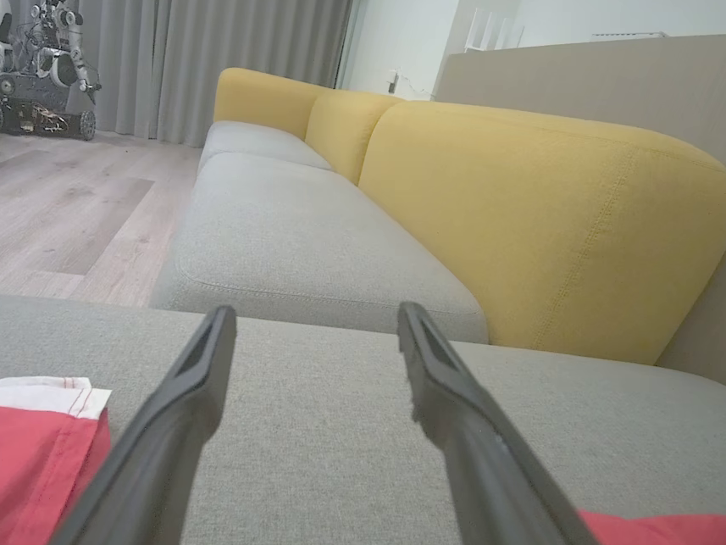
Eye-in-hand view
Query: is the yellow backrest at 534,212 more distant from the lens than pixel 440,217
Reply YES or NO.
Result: NO
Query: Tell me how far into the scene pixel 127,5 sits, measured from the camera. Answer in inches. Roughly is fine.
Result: 114 in
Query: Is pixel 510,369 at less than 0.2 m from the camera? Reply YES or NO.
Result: NO
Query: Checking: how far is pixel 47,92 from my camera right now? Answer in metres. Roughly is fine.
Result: 2.50 m
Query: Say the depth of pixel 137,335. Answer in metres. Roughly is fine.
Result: 0.36 m
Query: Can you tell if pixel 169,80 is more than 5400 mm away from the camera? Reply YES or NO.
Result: NO
